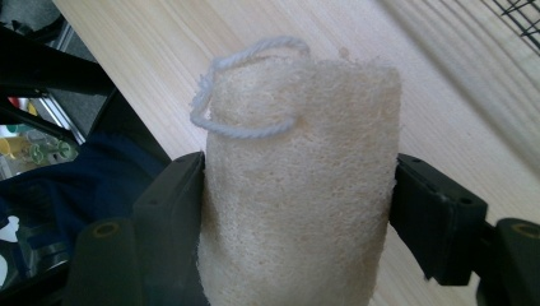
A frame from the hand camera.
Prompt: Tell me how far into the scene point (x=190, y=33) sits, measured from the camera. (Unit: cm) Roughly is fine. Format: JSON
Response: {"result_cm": 20}

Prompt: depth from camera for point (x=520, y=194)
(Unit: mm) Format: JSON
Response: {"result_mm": 145}

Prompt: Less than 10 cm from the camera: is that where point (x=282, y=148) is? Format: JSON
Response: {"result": true}

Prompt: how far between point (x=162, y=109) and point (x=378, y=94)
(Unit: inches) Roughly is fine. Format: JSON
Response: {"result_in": 8}

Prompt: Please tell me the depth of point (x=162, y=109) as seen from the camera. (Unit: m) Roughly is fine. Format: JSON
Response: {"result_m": 0.22}

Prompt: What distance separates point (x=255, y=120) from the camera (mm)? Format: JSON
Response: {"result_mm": 71}

